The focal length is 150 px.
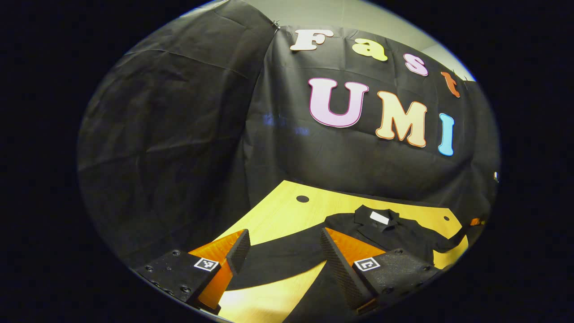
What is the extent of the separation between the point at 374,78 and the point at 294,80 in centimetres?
45.7

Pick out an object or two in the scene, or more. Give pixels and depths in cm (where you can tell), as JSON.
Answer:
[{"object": "black collared cloth garment", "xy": [395, 233]}, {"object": "small white neck label", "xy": [380, 218], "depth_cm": 41.4}]

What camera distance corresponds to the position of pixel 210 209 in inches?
24.08

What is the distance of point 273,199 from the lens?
0.51 m

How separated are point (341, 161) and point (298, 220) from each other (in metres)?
0.42

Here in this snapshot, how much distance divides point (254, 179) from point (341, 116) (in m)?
0.66

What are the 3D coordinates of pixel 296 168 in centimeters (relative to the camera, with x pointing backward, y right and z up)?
(-78.4, 5.0, -2.9)

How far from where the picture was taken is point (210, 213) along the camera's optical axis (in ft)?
2.00

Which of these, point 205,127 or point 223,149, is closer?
point 205,127

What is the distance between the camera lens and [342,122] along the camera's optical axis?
25.36 inches

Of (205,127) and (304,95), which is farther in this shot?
(304,95)

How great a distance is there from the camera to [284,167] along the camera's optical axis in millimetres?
821

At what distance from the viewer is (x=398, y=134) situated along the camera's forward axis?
0.55 metres

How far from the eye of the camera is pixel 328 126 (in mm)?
674

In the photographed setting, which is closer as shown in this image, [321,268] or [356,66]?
[321,268]

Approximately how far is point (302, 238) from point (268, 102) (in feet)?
2.63

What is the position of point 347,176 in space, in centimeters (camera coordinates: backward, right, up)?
(-68.3, 30.9, -8.0)

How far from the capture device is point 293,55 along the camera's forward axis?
2.123ft
